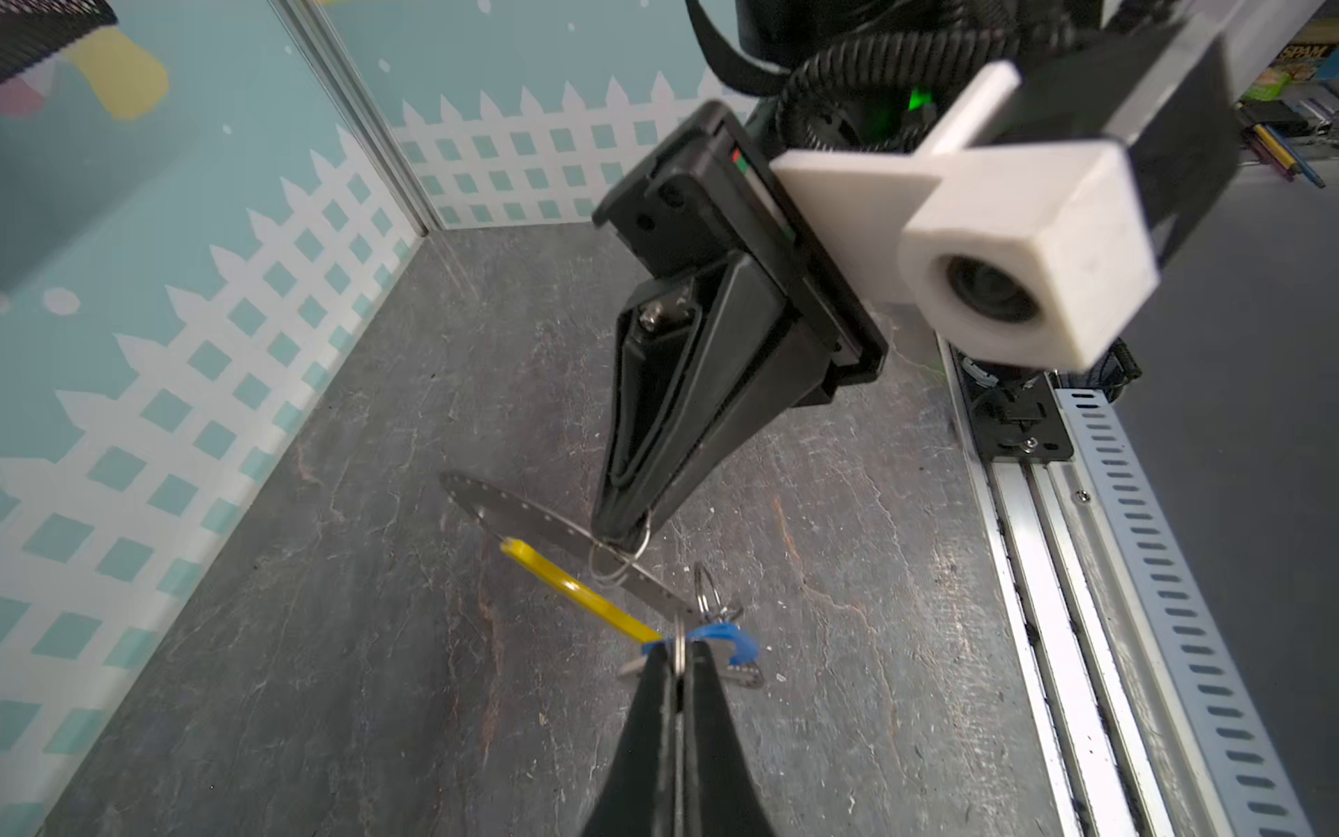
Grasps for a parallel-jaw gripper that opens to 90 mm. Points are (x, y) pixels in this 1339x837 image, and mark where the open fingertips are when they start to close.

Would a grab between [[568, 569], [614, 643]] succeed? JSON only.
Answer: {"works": false, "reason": "finger_hits_object"}

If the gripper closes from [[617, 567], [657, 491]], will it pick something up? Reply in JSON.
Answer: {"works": false, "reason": "misses"}

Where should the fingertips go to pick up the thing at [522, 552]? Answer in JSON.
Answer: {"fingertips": [[557, 622], [589, 568]]}

